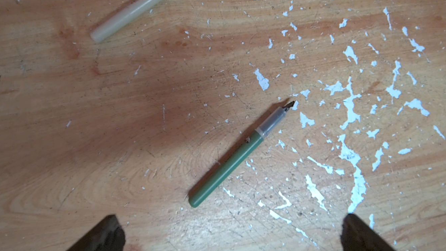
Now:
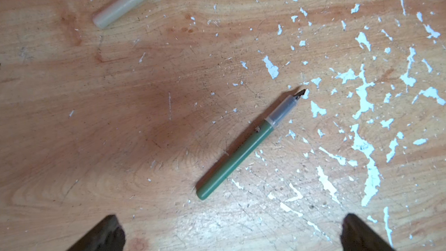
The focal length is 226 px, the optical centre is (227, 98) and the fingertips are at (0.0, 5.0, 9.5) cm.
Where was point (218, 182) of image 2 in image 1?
[210, 190]
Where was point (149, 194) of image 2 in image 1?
[143, 202]
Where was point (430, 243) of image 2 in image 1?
[414, 248]
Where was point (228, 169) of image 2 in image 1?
[220, 178]
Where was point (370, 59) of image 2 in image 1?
[357, 72]
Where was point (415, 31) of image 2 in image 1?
[401, 45]
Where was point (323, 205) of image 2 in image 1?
[311, 213]
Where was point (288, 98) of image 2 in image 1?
[278, 109]
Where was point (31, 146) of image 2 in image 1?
[29, 155]
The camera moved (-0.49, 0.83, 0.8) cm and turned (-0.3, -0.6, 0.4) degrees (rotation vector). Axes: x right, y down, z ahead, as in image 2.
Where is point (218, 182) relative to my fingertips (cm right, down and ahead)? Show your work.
Same point in image 1: (210, 190)
Lens distortion: small
Without the rotation = (210, 190) rotated by (0.3, 0.6, -0.4) degrees = (213, 189)
Shift in y = 189 − 182 = 7 px, too small to triangulate
Depth by eye ≈ 18.3 cm
Right of the camera ≈ -0.7 cm
Down from the camera ≈ 6.3 cm
From the fingertips = (right, down, depth) − fingertips = (-0.7, 6.3, 18.3) − (0.0, 5.0, 9.5) = (-0.7, 1.3, 8.8) cm
Between the fingers? no
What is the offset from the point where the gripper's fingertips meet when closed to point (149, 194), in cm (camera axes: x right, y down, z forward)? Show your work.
Same point in image 1: (143, 202)
Lens distortion: small
Without the rotation = (143, 202) rotated by (0.3, 0.6, -0.4) degrees = (147, 201)
Shift in y = 201 − 194 = 7 px, too small to triangulate
Depth by eye ≈ 18.0 cm
Right of the camera ≈ -6.2 cm
Down from the camera ≈ 7.2 cm
From the fingertips = (right, down, depth) − fingertips = (-6.2, 7.2, 18.0) − (0.0, 5.0, 9.5) = (-6.2, 2.2, 8.5) cm
Between the fingers? no
